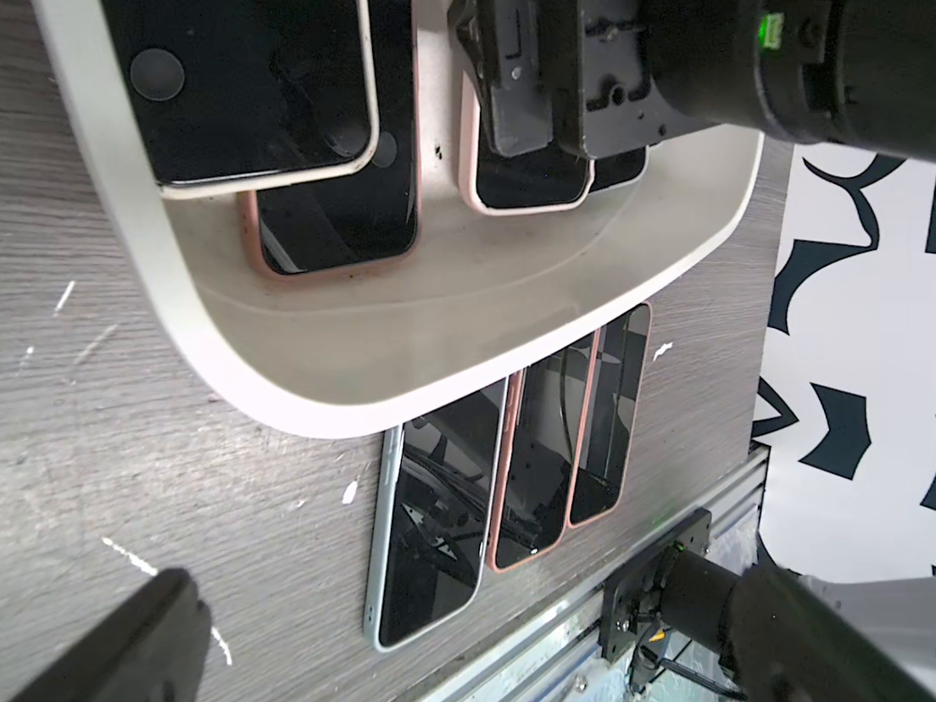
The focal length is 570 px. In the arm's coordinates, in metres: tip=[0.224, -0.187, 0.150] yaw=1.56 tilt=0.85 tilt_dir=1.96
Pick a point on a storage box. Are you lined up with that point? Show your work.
Storage box: pixel (298, 398)
Spot straight below the gripper: (159, 394)
Offset right in the picture ≈ 0.005 m
Offset up in the picture ≈ 0.018 m
Picture right, in the arm's axes = (cos(yaw), sin(yaw)) = (cos(1.56), sin(1.56)) = (0.011, 1.000)
Picture up, in the arm's axes = (-sin(yaw), cos(yaw)) = (-1.000, 0.011)
Move = offset right × picture right + offset up × picture up = 0.005 × (0.011, 1.000) + 0.018 × (-1.000, 0.011) = (-0.018, 0.005) m
Goal = tip + move = (0.224, -0.187) + (-0.018, 0.005) = (0.206, -0.182) m
Length of the move = √((-0.018)² + 0.005²) = 0.019 m
Lined up (within 0.02 m)? 0.019 < 0.02, so yes
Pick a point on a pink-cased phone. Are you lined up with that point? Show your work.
Pink-cased phone: pixel (520, 179)
Spot straight below the gripper: (159, 394)
Offset right in the picture ≈ 0.156 m
Offset up in the picture ≈ 0.065 m
Picture right, in the arm's axes = (cos(yaw), sin(yaw)) = (cos(1.56), sin(1.56)) = (0.011, 1.000)
Picture up, in the arm's axes = (-sin(yaw), cos(yaw)) = (-1.000, 0.011)
Move = offset right × picture right + offset up × picture up = 0.156 × (0.011, 1.000) + 0.065 × (-1.000, 0.011) = (-0.063, 0.157) m
Goal = tip + move = (0.224, -0.187) + (-0.063, 0.157) = (0.161, -0.030) m
Length of the move = √((-0.063)² + 0.157²) = 0.169 m
Lined up (within 0.02 m)? 0.169 ≥ 0.02, so no
